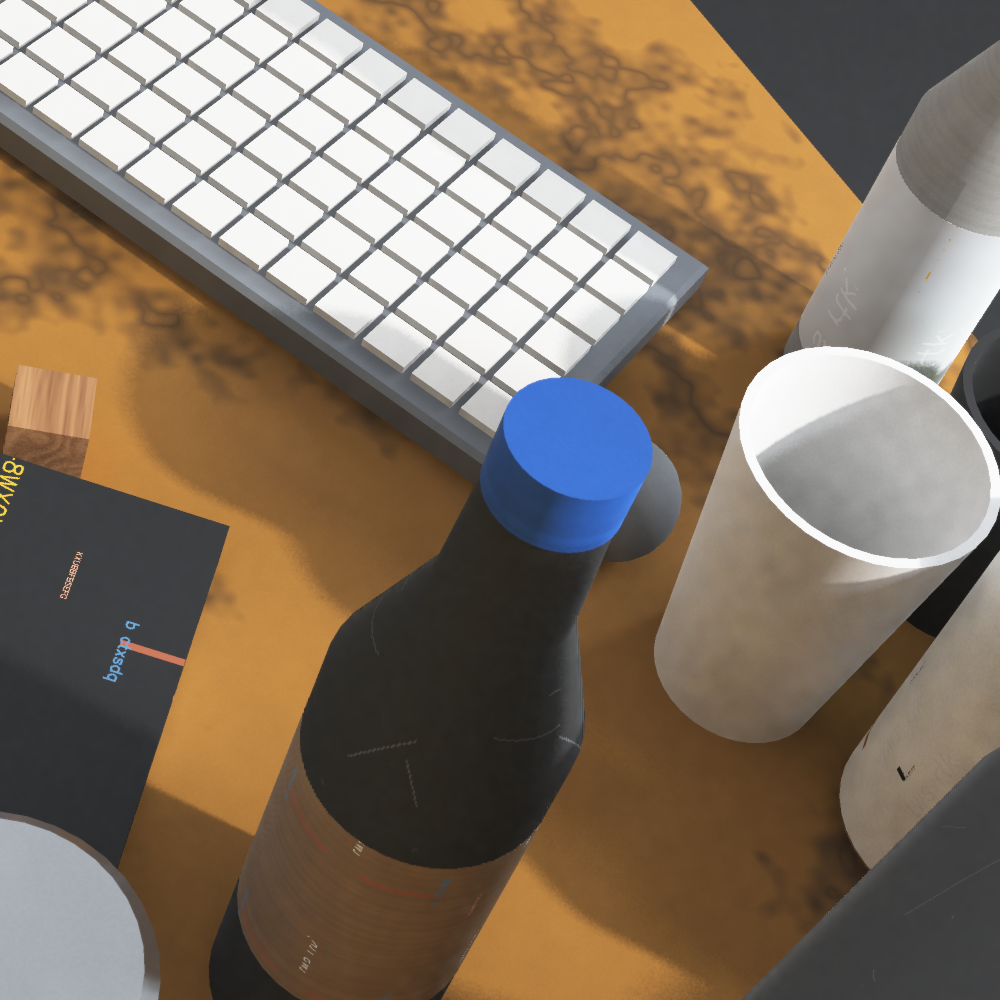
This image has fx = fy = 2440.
the spot at (849, 837)–the block at pixel (50, 419) distance (metres): 0.261
the cup at pixel (795, 586) to the bottle at pixel (438, 725) dist (metres): 0.177
the block at pixel (50, 419) z distance from camera (metres): 0.701
sensor-to-bottle at pixel (438, 725) distance (metres): 0.509
the spot at (78, 832) depth beyond the spot at (463, 634) (metres): 0.131
